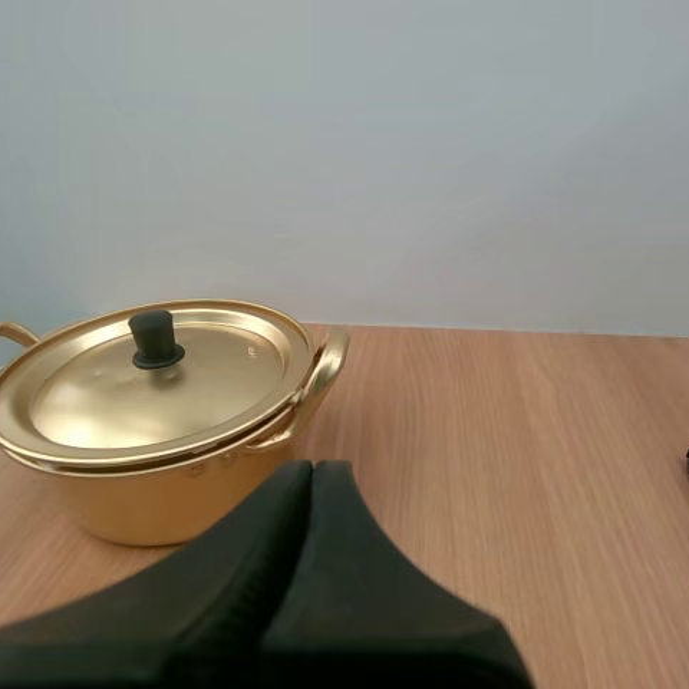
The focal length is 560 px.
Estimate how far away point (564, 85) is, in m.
0.396
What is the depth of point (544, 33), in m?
0.382
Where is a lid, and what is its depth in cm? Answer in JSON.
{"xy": [157, 381], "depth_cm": 28.6}
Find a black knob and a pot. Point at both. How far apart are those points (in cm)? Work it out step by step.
Black knob: at (151, 326), depth ~ 29.1 cm
Pot: at (157, 412), depth ~ 26.4 cm
Gap in the image plane ~ 4.4 cm
Depth gap = 29.1 - 26.4 = 2.7 cm
Distance = sqrt(gap in the image plane**2 + depth gap**2) = sqrt(4.4**2 + 2.7**2) = 5.2 cm
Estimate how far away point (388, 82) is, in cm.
40.8
